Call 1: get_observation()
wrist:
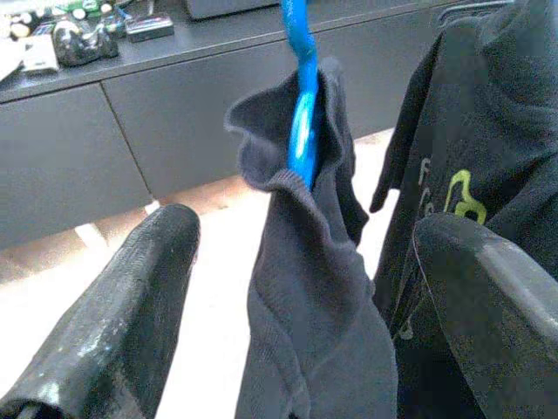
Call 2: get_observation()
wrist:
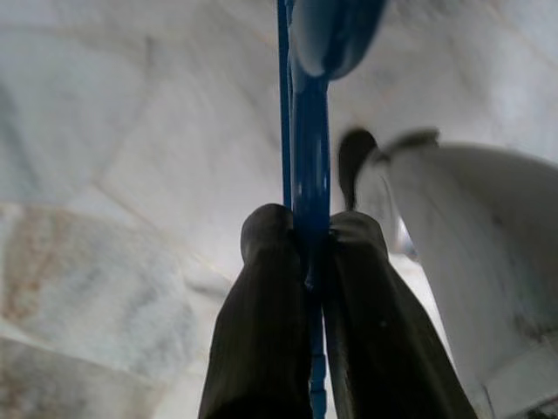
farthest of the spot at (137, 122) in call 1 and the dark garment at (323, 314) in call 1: the spot at (137, 122) in call 1
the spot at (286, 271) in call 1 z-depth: 4.0 inches
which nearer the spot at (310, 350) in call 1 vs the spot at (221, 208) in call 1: the spot at (310, 350) in call 1
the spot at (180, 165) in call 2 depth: 24.1 inches
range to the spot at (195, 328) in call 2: 27.3 inches
